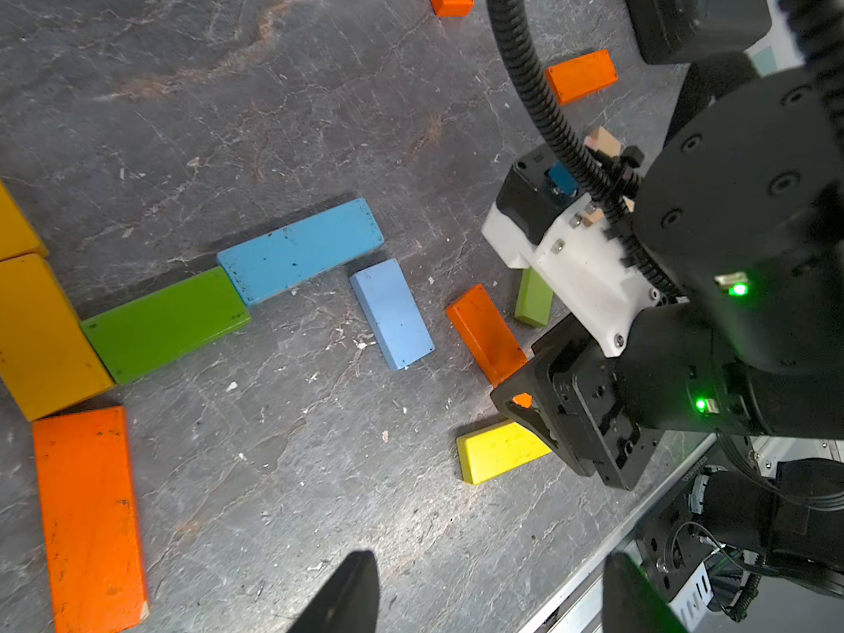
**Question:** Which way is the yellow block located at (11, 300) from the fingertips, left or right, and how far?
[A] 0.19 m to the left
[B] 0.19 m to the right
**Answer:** [A] 0.19 m to the left

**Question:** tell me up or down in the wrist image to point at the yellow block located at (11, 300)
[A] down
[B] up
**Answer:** [B] up

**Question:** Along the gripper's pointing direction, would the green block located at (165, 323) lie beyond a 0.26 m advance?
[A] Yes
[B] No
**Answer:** [B] No

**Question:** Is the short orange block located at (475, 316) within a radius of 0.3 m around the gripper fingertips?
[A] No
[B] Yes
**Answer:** [B] Yes

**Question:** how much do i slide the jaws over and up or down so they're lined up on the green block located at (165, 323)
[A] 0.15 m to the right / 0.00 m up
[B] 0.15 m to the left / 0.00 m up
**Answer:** [B] 0.15 m to the left / 0.00 m up

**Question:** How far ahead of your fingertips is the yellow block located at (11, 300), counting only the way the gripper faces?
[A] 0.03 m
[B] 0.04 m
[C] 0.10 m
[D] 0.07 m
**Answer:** [C] 0.10 m

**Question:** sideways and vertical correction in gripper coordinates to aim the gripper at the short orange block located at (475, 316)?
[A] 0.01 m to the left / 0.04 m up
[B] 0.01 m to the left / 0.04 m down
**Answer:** [B] 0.01 m to the left / 0.04 m down

